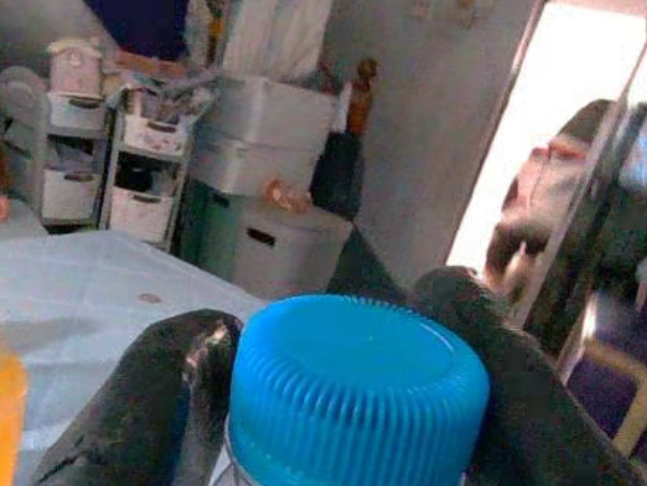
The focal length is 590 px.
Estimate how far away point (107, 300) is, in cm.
57.1
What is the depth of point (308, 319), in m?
0.08
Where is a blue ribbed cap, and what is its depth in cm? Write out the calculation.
Location: (358, 403)
Opposite edges: (232, 380), (474, 441)
Apparent span = sqrt((474 - 232)**2 + (441 - 380)**2) = 250 px
Real span ~ 3.0 cm
Distance from the camera = focal length * real span / apparent span = 590 * 3.0 / 250 = 7.1 cm
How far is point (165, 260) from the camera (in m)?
0.72
